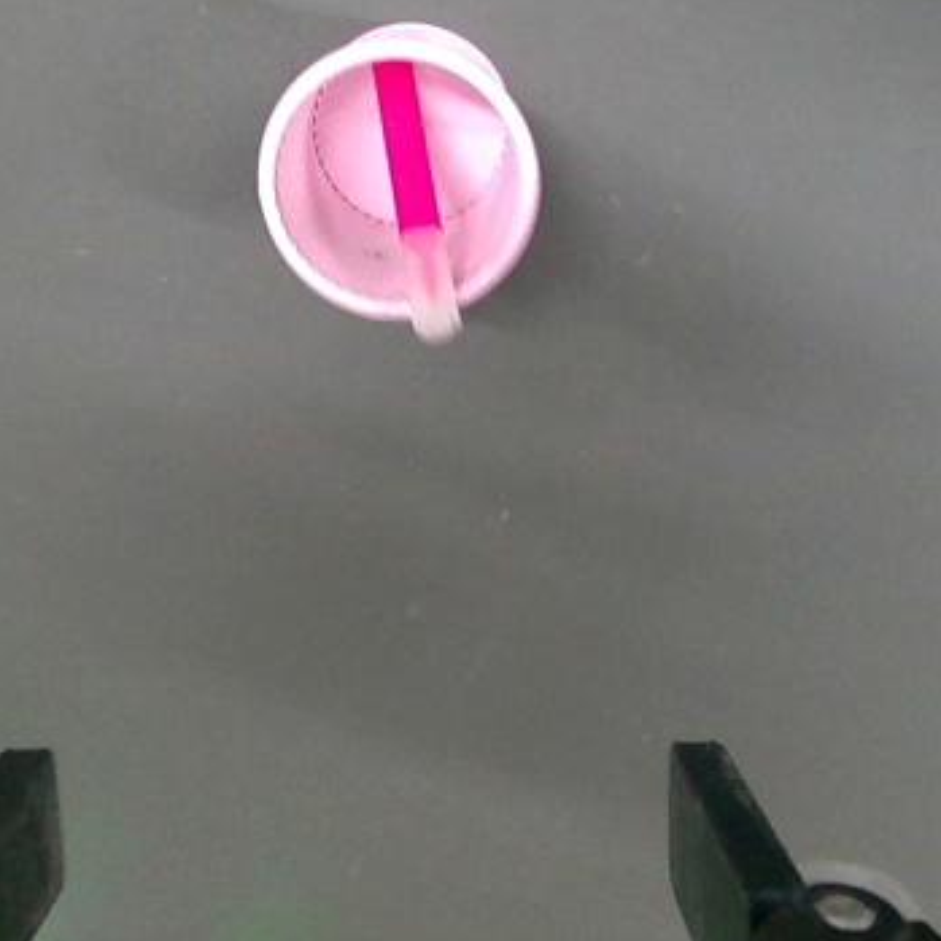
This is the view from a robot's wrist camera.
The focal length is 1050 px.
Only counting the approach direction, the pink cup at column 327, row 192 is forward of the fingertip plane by 25 cm.
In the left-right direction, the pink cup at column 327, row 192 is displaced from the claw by 3 cm left.
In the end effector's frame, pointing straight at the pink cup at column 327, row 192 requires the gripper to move up.
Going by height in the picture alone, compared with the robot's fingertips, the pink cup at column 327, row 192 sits higher.
